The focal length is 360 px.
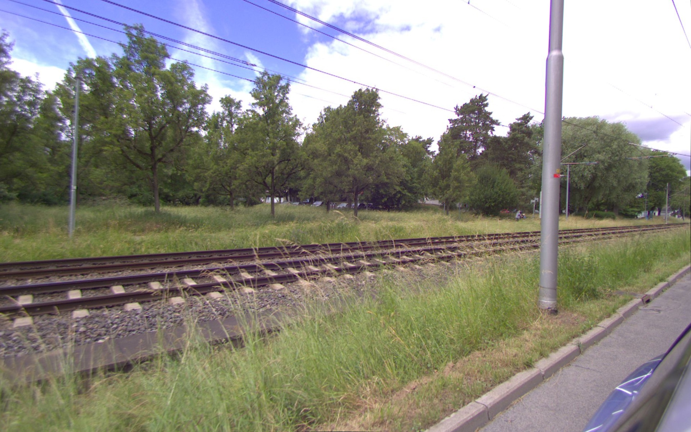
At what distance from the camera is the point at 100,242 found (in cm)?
1297

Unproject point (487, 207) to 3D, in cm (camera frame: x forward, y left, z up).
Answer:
(4560, -1868, 49)

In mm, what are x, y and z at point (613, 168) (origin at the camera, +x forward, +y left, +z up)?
(57122, -43647, 6656)

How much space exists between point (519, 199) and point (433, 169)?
14.1 m

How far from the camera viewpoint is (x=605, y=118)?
58991 mm

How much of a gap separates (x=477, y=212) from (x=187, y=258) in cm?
4248

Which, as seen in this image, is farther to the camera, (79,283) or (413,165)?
(413,165)

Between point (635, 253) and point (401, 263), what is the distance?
5.67 meters

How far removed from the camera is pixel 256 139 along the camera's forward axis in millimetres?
22948

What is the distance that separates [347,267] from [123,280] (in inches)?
180

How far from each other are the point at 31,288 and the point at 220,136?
78.1 feet

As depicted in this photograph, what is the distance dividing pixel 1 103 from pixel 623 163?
235 feet

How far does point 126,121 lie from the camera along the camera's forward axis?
16.0 metres

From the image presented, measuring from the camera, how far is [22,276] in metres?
7.18

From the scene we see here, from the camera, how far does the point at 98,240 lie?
12850mm

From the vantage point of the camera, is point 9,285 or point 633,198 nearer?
point 9,285

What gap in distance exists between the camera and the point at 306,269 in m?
9.19

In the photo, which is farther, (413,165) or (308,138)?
(413,165)

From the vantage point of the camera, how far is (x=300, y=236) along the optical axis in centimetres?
1744

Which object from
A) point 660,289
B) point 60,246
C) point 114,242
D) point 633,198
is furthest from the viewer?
point 633,198

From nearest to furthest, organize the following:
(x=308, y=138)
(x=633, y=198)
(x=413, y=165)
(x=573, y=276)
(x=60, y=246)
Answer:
(x=573, y=276) → (x=60, y=246) → (x=308, y=138) → (x=413, y=165) → (x=633, y=198)

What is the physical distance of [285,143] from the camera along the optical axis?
931 inches

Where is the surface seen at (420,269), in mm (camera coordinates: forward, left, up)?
(9297, -2079, -1452)
